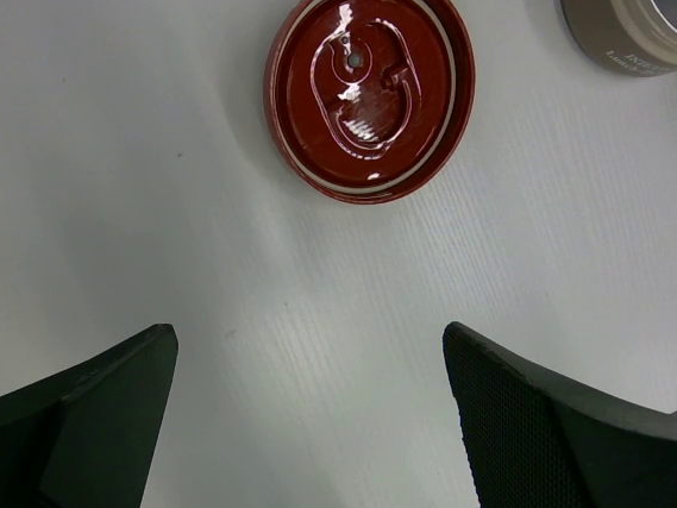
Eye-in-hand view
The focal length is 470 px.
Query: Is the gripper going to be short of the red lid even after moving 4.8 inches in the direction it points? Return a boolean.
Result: True
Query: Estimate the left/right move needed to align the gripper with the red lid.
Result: Right: 1.4 inches.
